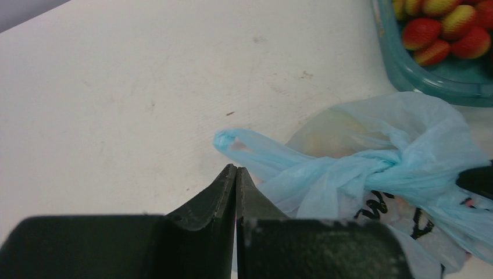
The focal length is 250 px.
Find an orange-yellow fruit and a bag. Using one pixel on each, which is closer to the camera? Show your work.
Orange-yellow fruit: pixel (428, 56), depth: about 32.0 cm
Bag: pixel (396, 136), depth: about 21.3 cm
Depths: 21.3 < 32.0
Closer to the camera: bag
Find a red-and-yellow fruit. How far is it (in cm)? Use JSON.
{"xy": [459, 20], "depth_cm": 28.5}
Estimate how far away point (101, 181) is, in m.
0.371
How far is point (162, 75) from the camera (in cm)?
40.3
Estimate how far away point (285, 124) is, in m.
0.355
